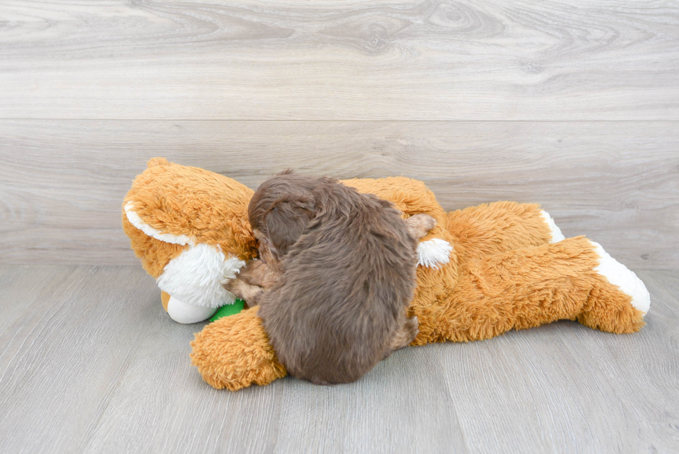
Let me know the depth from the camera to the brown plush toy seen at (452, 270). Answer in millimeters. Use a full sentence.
The brown plush toy seen at (452, 270) sits 771mm from the camera.
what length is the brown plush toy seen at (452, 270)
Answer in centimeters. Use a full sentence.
Based on the photo, the length of the brown plush toy seen at (452, 270) is estimated at 62.0cm.
